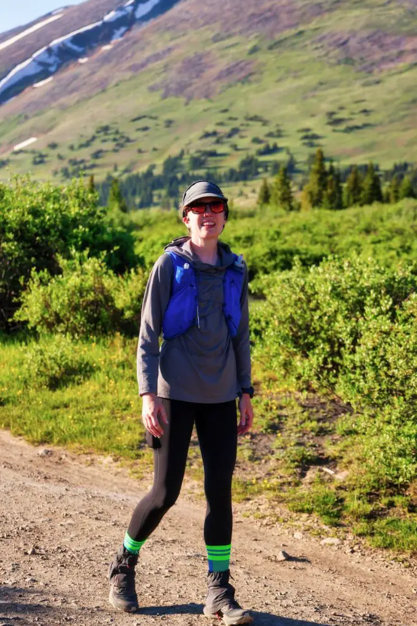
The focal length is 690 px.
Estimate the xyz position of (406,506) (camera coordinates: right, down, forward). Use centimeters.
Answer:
(203, 197, 704)

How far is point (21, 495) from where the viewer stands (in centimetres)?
686

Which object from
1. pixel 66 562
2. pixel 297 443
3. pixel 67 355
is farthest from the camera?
pixel 67 355

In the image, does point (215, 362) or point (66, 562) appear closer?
point (215, 362)

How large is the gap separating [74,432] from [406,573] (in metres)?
4.65

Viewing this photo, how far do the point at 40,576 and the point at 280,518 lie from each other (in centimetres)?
280

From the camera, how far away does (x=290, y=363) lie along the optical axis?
908cm

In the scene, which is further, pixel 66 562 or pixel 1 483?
pixel 1 483

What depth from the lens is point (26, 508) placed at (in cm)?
650

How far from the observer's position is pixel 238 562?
580cm

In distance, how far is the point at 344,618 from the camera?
458 cm

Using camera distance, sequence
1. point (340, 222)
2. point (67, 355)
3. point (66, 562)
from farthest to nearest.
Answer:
point (340, 222) > point (67, 355) > point (66, 562)

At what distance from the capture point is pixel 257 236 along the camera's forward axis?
32718 mm

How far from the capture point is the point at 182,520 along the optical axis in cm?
678

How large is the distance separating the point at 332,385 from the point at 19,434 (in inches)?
162

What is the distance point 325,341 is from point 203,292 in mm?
4607

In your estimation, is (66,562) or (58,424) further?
(58,424)

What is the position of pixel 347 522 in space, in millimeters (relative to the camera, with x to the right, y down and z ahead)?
(1386, 2084, 6842)

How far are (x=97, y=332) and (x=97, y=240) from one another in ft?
10.7

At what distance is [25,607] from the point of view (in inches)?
170

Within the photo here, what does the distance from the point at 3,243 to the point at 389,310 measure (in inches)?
356

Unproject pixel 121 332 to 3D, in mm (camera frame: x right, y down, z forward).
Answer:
(-1684, 367, 13244)

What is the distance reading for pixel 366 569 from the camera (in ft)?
19.6
